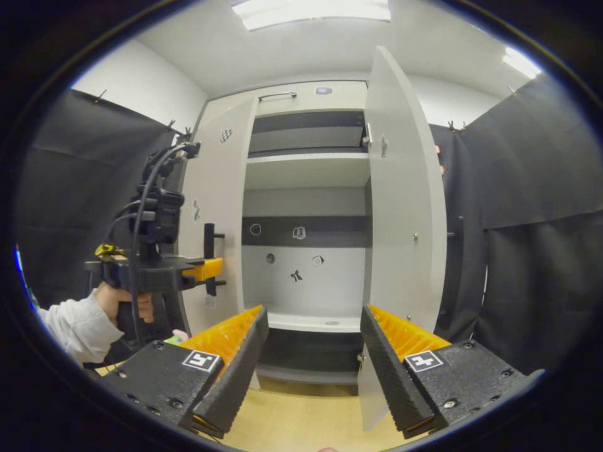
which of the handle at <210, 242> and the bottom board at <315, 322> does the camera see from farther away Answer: bottom board
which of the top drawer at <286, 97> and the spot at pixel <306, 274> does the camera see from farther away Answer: spot at pixel <306, 274>
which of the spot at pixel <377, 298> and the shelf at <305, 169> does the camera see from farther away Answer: shelf at <305, 169>
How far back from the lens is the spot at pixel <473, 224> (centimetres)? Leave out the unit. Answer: 78.6
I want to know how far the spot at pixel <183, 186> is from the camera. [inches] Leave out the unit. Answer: 17.7
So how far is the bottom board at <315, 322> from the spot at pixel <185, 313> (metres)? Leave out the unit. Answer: 0.358
